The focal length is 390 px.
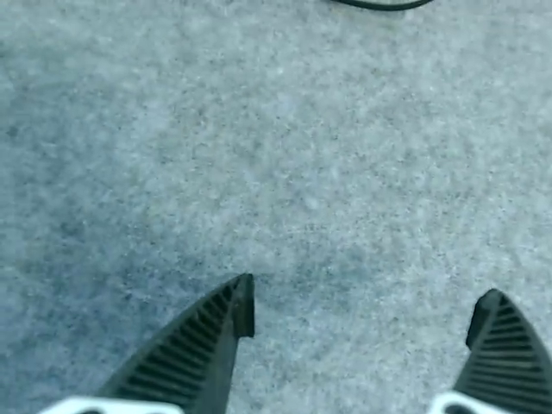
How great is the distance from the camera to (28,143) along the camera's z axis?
16.9cm

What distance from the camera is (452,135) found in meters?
0.192

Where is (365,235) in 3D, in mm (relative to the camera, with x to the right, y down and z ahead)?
(40, 14, 171)

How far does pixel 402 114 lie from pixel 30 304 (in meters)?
0.181

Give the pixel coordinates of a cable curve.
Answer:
[379, 4]

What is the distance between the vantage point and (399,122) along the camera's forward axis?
191 mm

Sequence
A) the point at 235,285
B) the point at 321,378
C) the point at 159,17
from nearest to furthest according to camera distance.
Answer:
the point at 235,285
the point at 321,378
the point at 159,17

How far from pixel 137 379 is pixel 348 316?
9.9 centimetres

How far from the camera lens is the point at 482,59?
0.208m

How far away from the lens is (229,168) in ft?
0.573

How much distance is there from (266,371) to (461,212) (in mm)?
111

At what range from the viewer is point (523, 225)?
0.181 meters

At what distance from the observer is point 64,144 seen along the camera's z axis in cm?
17.0

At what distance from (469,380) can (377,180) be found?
0.361ft

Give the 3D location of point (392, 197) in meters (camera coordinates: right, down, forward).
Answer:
(0.054, -0.003, 0.178)

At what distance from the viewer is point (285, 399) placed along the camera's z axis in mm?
149

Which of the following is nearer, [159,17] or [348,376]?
[348,376]

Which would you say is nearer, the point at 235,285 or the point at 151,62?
the point at 235,285
